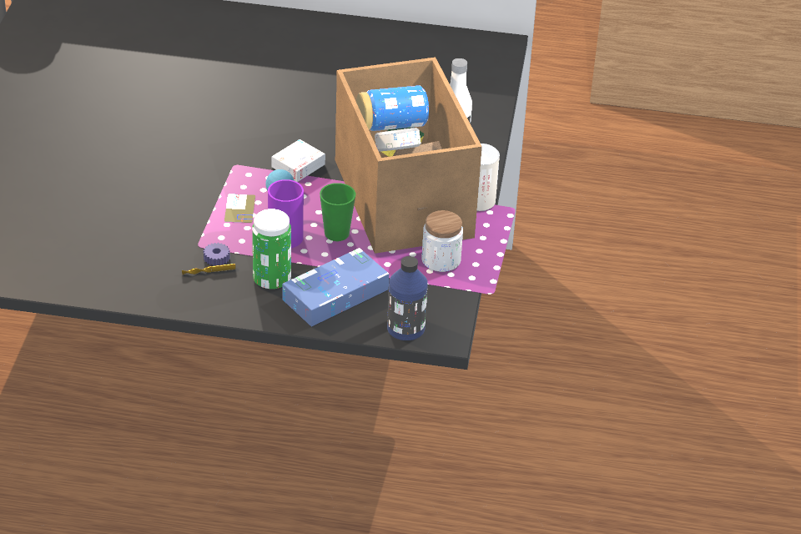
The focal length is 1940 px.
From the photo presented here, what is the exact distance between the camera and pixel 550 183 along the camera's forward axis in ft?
16.03

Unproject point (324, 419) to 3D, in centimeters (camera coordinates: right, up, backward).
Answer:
(-16.4, -33.1, -421.9)

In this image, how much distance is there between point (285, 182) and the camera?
12.040 ft

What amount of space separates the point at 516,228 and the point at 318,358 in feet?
2.21

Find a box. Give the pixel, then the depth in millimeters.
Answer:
(299, 159), 3861 millimeters

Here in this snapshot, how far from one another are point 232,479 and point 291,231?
670 millimetres

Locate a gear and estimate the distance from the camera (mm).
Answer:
[216, 254], 3648 mm

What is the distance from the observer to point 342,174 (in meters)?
3.86

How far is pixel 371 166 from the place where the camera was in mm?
3605

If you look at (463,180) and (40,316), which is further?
(40,316)

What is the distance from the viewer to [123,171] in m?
3.86

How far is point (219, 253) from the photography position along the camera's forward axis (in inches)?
143.71

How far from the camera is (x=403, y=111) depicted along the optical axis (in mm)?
3734

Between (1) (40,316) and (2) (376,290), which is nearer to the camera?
(2) (376,290)

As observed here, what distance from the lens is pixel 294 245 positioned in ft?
12.12

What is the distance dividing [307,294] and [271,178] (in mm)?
342

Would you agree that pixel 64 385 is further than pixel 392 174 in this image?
Yes

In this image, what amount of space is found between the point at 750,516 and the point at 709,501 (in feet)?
0.29

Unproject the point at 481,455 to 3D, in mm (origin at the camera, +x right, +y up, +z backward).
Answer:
(174, -404, -4152)
